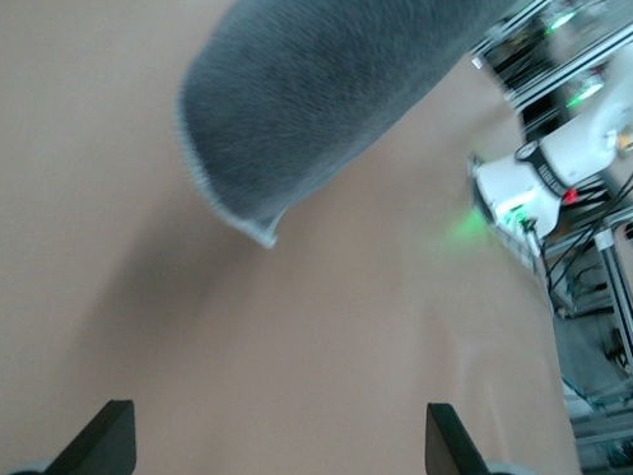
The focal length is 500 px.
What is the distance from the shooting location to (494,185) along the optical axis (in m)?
1.052

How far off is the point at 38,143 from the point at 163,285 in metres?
0.157

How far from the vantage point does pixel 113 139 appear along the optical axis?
45.9 cm

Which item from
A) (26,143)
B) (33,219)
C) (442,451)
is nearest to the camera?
(442,451)

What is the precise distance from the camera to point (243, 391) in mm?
430

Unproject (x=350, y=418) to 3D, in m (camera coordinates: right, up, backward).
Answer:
(0.034, -0.182, -0.500)

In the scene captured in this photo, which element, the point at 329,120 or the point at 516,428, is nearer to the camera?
the point at 329,120

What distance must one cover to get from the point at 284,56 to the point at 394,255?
0.489m

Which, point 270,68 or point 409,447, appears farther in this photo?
point 409,447

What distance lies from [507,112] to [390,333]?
1.154 metres

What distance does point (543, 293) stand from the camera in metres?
1.019

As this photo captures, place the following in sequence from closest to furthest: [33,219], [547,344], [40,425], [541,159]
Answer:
[40,425]
[33,219]
[547,344]
[541,159]

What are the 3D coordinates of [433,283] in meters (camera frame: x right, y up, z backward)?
(0.175, -0.068, -0.741)

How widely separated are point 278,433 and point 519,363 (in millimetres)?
521

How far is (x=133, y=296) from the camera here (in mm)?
400

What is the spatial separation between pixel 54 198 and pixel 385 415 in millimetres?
390

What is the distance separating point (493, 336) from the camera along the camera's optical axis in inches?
31.12

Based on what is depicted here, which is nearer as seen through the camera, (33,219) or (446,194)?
(33,219)

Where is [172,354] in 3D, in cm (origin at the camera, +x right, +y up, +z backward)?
(-11.7, -9.5, -40.0)

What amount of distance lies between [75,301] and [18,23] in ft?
0.896

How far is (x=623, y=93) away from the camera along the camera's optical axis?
0.935 metres

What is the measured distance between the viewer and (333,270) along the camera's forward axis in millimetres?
591

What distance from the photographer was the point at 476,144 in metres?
1.171
